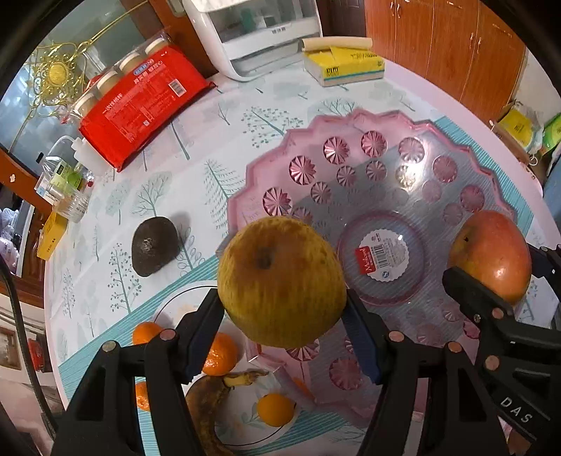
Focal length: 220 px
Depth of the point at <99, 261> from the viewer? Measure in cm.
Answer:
around 29 centimetres
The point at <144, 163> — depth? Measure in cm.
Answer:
around 35 centimetres
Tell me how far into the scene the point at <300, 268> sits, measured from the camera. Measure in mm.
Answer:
around 87 millimetres
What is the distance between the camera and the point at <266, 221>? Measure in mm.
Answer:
around 101 millimetres
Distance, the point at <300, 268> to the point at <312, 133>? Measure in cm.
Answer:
around 16 centimetres
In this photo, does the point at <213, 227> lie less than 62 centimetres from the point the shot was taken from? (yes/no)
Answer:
yes
